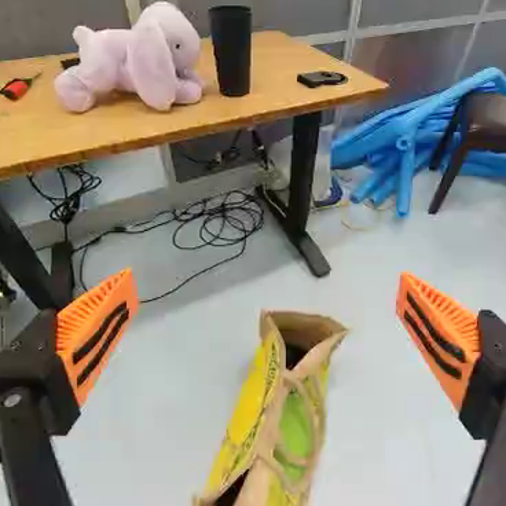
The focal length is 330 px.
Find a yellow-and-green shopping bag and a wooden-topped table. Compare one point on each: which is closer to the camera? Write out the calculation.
Yellow-and-green shopping bag: pixel (297, 429), depth ≈ 69.0 cm
Wooden-topped table: pixel (19, 149), depth ≈ 55.6 cm
Depths: 55.6 < 69.0
Closer to the camera: wooden-topped table
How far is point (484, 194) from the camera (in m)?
1.613
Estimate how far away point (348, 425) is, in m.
0.863
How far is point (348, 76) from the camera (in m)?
0.840
